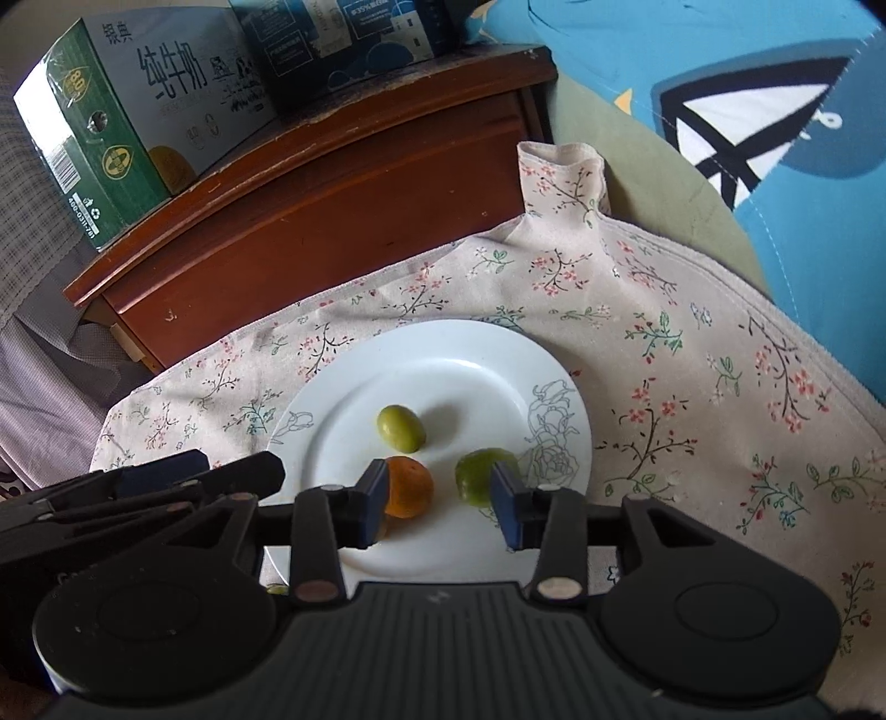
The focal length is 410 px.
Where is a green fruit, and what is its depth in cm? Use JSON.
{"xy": [398, 426], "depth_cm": 22.7}
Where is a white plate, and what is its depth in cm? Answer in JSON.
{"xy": [478, 383], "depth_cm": 25.7}
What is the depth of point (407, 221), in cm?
33.3
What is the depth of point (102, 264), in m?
0.272
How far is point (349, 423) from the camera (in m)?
0.269
